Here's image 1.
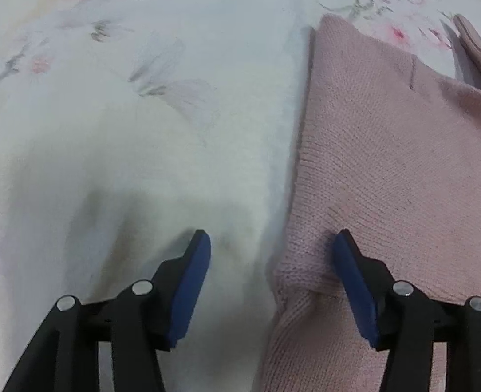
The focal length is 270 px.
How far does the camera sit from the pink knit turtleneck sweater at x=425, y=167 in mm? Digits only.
138
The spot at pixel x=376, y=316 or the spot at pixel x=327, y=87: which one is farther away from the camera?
spot at pixel x=327, y=87
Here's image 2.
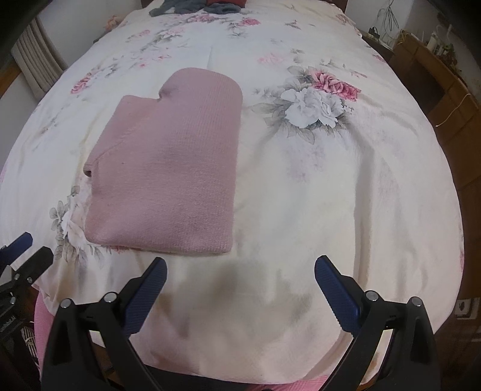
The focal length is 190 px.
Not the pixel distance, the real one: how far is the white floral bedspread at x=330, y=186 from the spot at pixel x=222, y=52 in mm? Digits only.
466
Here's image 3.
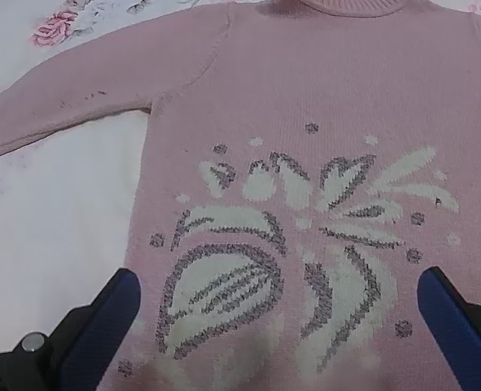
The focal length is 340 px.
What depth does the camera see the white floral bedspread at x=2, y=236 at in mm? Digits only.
285
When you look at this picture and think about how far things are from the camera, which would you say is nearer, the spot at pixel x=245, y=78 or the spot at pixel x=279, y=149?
spot at pixel x=279, y=149
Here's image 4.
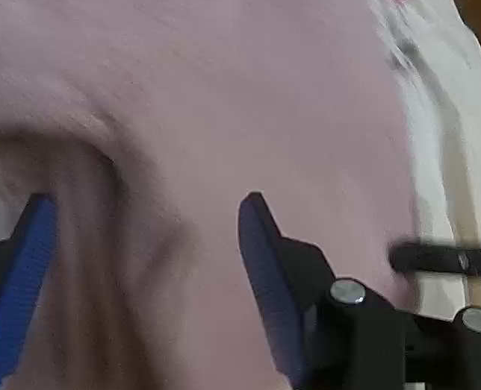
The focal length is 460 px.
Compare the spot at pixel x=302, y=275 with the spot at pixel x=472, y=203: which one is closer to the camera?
spot at pixel x=302, y=275
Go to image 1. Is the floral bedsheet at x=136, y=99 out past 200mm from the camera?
Nope
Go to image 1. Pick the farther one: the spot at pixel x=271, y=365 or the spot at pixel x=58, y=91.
spot at pixel x=58, y=91
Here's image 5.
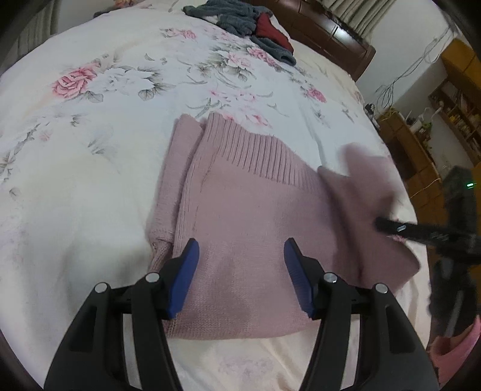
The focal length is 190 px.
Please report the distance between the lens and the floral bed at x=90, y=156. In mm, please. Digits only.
142
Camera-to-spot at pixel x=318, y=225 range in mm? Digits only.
234
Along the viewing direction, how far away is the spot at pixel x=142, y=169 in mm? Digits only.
172
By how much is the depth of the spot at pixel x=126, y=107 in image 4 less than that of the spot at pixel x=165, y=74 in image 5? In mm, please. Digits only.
151
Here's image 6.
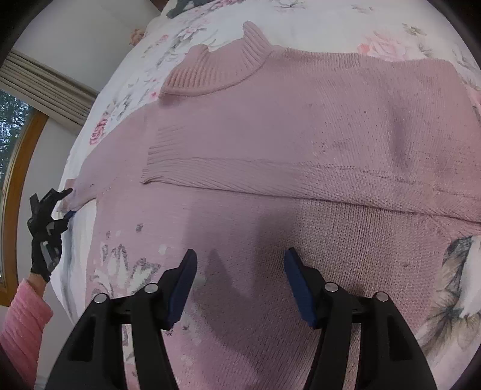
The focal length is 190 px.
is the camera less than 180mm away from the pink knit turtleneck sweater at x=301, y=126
Yep
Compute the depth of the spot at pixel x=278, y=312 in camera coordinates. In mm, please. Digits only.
104
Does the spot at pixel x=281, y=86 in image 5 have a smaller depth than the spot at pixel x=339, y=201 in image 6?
Nope
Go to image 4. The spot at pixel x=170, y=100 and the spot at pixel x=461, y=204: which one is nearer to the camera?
spot at pixel x=170, y=100
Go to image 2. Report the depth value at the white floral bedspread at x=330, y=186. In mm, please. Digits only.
238
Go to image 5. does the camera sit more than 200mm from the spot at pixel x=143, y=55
Yep
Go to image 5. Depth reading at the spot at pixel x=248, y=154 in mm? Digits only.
237
